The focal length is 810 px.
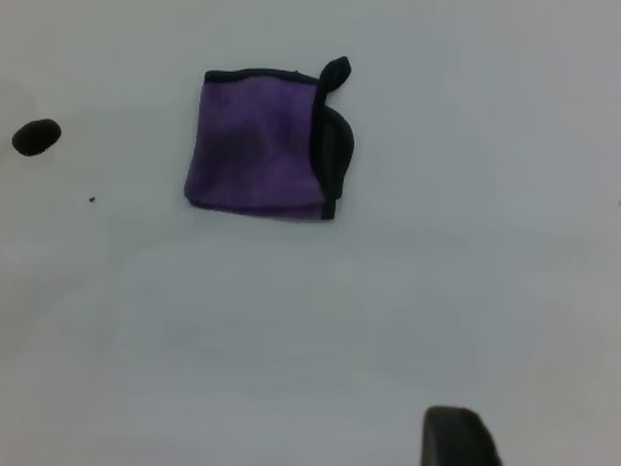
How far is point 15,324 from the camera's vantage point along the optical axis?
51.7 cm

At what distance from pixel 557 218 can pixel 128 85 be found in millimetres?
336

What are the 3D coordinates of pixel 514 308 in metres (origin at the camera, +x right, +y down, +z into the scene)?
(0.129, 0.048, 0.523)

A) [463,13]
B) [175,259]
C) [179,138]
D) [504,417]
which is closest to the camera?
[504,417]

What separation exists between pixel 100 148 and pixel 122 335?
15.9 cm

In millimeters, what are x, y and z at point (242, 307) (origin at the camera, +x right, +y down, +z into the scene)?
(-44, 49, 523)

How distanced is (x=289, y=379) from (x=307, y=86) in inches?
9.12

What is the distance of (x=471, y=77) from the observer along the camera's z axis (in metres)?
0.631

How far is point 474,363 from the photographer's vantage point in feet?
1.647

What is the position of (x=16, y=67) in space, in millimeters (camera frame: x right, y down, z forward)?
(-237, -134, 644)

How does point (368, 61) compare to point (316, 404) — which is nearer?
point (316, 404)

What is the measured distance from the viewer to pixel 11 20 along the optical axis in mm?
673

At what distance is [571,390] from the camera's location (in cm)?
49.2

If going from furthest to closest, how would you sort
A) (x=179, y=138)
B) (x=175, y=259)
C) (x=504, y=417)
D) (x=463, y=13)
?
1. (x=463, y=13)
2. (x=179, y=138)
3. (x=175, y=259)
4. (x=504, y=417)

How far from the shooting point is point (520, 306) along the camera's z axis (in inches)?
20.62

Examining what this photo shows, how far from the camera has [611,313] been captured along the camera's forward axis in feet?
1.709

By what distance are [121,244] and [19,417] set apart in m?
0.133

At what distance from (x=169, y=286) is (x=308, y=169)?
12.7 cm

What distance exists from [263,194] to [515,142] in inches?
7.36

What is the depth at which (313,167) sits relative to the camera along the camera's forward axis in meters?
0.568

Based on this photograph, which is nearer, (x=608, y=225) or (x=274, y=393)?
(x=274, y=393)

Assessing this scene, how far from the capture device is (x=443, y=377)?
49.7cm
